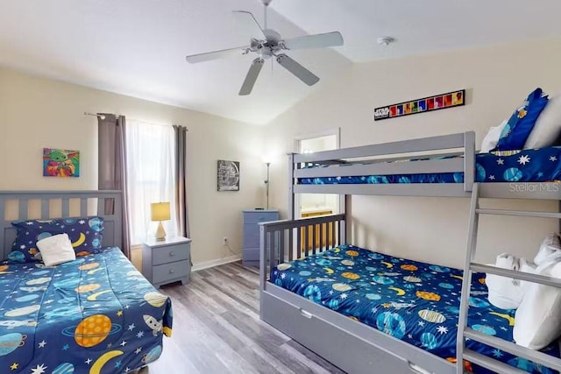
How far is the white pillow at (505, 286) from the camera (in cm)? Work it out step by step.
Edges: (500, 254), (507, 310)
Real size ~ 35.0 cm
Apparent size = sqrt((507 - 500)**2 + (310 - 254)**2) = 56 px
Focal length ~ 260 px
Distance = focal length * real size / apparent size = 260 * 35.0 / 56 = 162.5 cm
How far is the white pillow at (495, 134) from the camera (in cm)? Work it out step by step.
Edges: (507, 119), (480, 152)
Real size ~ 30.2 cm
Apparent size = sqrt((507 - 480)**2 + (152 - 119)**2) = 43 px
Distance = focal length * real size / apparent size = 260 * 30.2 / 43 = 182.6 cm
